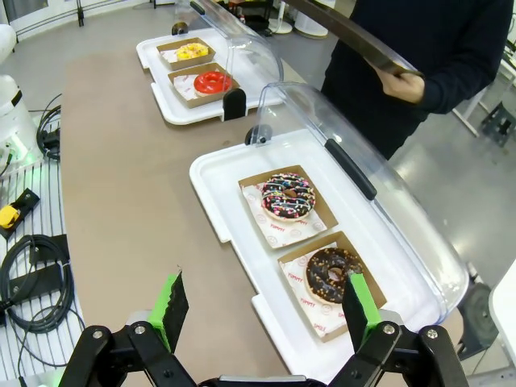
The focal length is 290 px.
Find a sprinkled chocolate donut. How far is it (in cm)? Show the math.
Location: (287, 193)
Edge pixels: (262, 197), (314, 197)
Size in pixels = 314 - 262 = 52 px
Actual size ~ 9.1 cm
Distance from the camera = focal length * actual size / size in pixels = 290 * 9.1 / 52 = 50.8 cm
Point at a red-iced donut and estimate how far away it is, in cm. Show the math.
Location: (212, 82)
Edge pixels: (194, 86), (231, 78)
Size in pixels = sqrt((231 - 194)**2 + (86 - 78)**2) = 38 px
Actual size ~ 9.1 cm
Distance from the camera = focal length * actual size / size in pixels = 290 * 9.1 / 38 = 69.4 cm
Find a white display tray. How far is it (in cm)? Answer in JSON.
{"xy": [218, 171], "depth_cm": 54.0}
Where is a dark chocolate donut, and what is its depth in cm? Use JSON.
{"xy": [337, 261], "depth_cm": 44.1}
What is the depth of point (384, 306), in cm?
43.5
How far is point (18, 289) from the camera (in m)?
0.470
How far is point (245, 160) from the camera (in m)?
0.563
